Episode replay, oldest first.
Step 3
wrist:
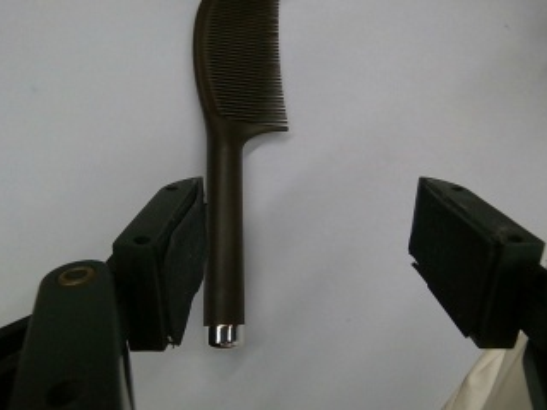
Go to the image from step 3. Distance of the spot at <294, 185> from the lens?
207mm
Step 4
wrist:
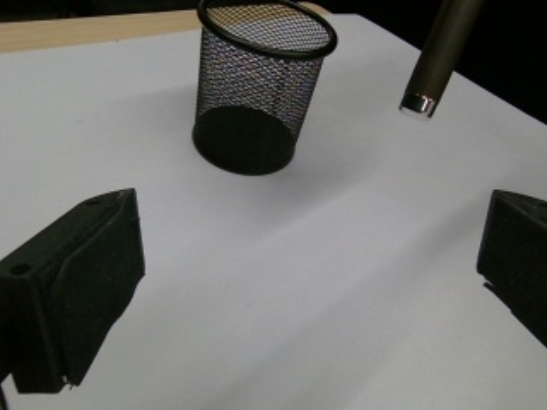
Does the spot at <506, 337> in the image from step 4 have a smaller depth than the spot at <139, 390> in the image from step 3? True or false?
False
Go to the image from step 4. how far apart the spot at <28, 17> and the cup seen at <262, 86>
1771mm
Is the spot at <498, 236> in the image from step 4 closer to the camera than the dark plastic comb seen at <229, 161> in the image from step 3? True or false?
True
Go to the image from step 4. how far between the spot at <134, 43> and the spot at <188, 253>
260mm
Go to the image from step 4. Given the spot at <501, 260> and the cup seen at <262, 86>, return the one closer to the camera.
The spot at <501, 260>
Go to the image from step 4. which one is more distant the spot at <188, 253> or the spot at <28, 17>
The spot at <28, 17>
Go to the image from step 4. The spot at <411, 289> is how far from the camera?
238mm
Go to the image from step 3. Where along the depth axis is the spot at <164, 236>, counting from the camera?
77mm
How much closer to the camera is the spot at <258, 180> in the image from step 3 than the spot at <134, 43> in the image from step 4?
169mm
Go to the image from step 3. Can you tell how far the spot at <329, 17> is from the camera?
243mm
